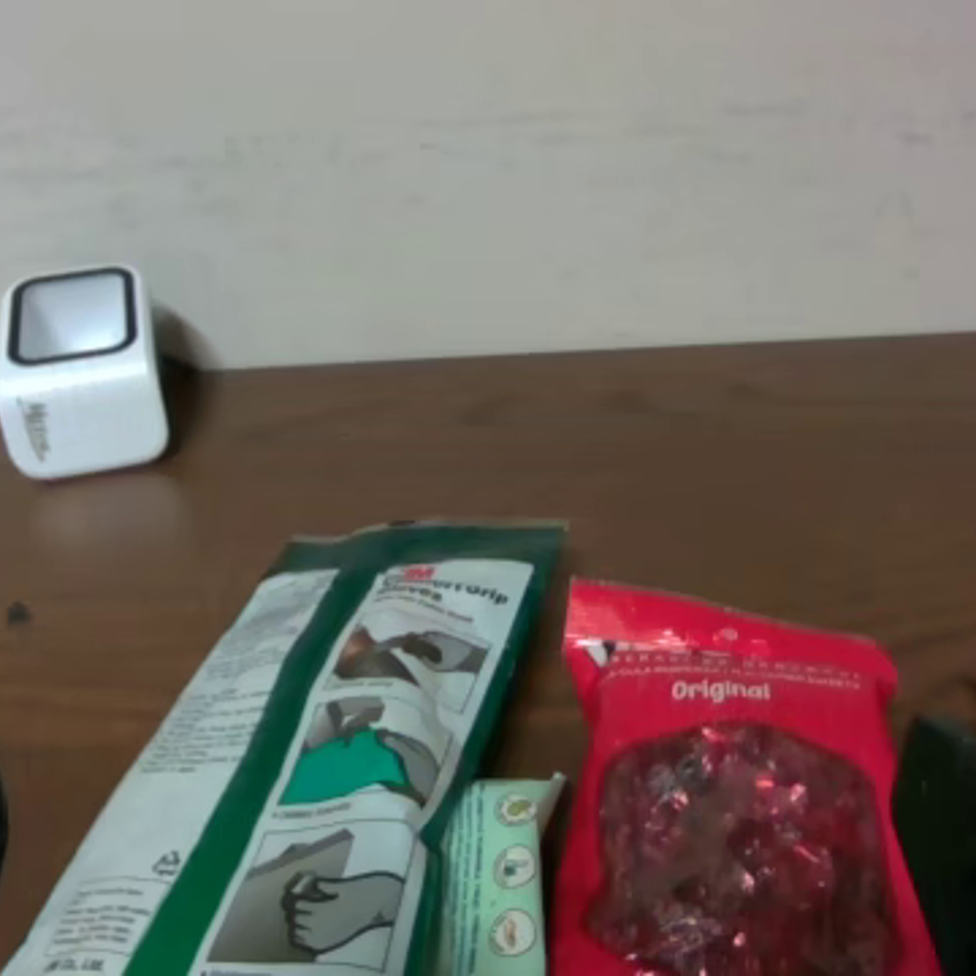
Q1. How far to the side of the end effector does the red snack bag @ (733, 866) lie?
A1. 80 millimetres right

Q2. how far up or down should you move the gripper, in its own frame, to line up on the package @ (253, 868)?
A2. 125 millimetres down

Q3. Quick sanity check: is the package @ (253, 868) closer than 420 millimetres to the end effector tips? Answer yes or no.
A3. yes

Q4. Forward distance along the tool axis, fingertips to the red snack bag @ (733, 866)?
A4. 101 millimetres

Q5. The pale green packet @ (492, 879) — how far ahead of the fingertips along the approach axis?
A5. 101 millimetres

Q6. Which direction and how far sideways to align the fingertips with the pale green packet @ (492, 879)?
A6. 15 millimetres right

